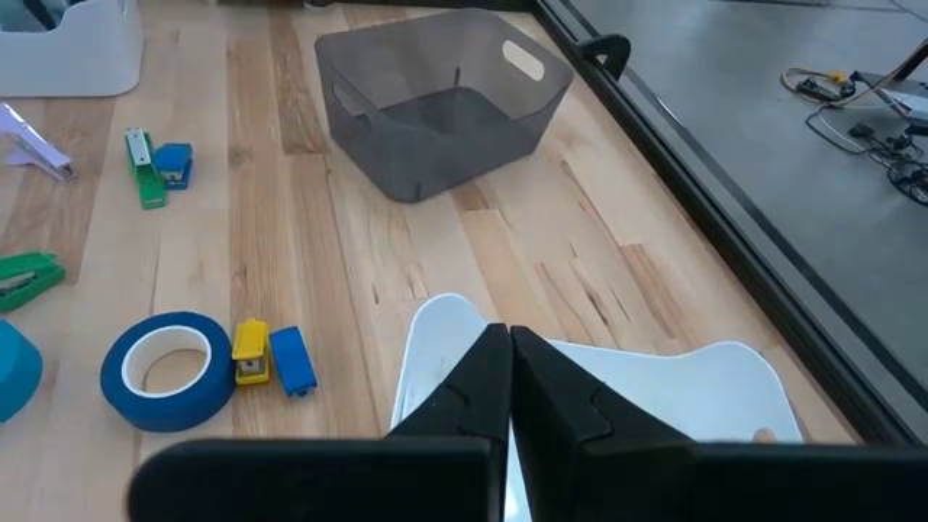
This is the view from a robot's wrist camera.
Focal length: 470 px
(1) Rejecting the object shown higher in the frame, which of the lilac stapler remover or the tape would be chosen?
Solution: The tape.
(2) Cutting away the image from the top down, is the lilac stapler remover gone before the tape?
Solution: Yes.
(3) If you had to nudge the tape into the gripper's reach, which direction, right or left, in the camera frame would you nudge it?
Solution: Right.
